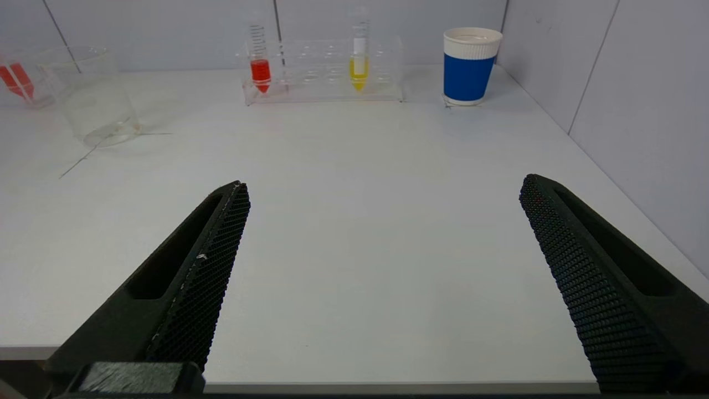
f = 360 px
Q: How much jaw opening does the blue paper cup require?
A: 2.5 inches
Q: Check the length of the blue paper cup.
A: 4.2 inches
